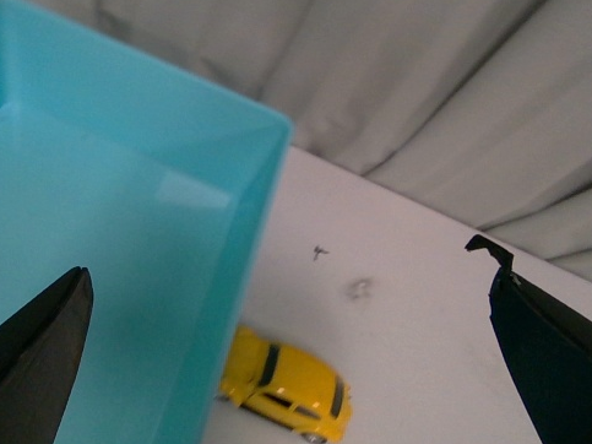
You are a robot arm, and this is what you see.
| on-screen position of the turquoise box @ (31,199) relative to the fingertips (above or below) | above |
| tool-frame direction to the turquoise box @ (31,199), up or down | down |
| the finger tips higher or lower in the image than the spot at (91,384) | higher |
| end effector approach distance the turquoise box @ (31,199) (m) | 0.239 |
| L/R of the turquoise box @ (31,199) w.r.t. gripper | left |
